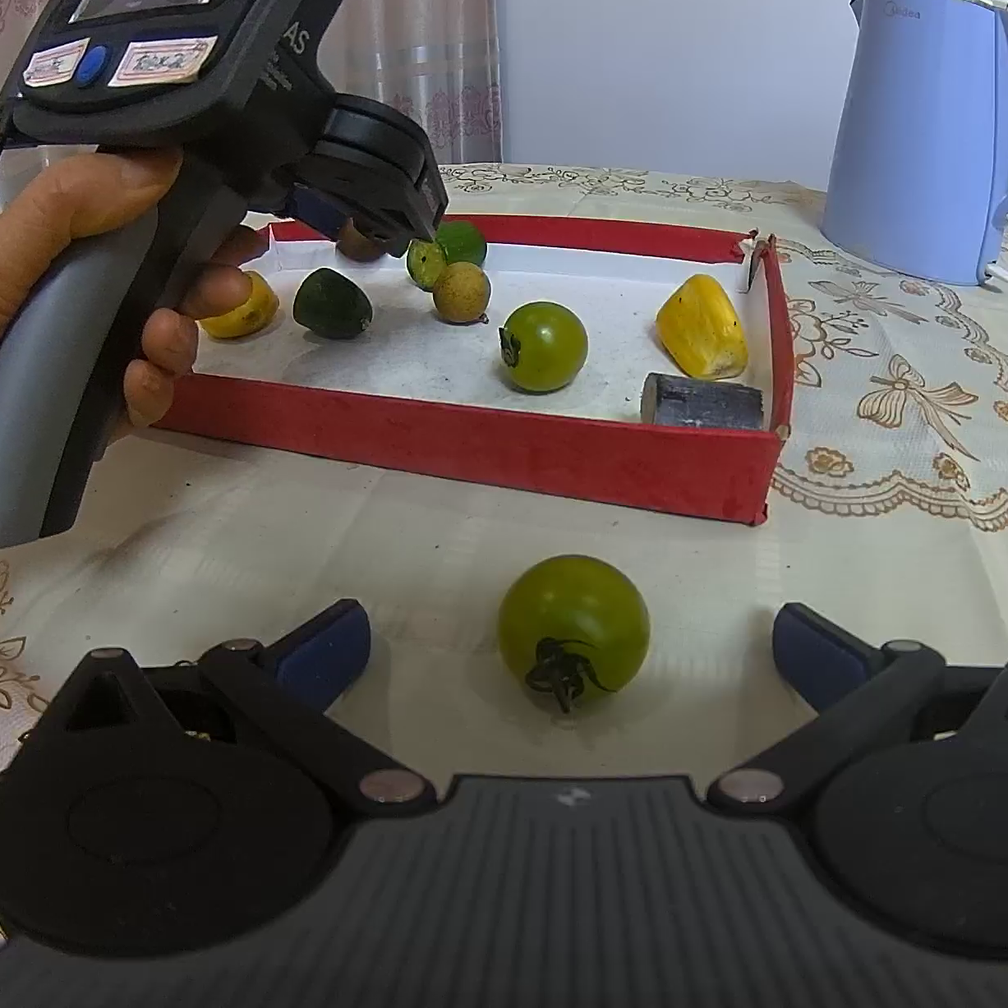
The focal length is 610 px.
depth check: moving the dark avocado seen at (333, 302) to the green tomato seen at (574, 623), does it go closer to the camera or farther from it?
closer
What 3D move in camera directions (left/right, up/down, forward/back) takes the blue kettle seen at (936, 138) to the position of the dark stub seen at (701, 401)? (Unit: cm) Positive means right and up and forward.
[-22.0, -21.0, -15.6]
Which direction in the image, down or up, should the blue kettle seen at (936, 138) be moved toward the green tomato seen at (574, 623)?
down
Is the width of the green tomato seen at (574, 623) under 2 centimeters? Answer yes or no.
no
Which direction on screen, down or up, brings the green tomato seen at (574, 623) to the dark avocado seen at (333, 302)?
up
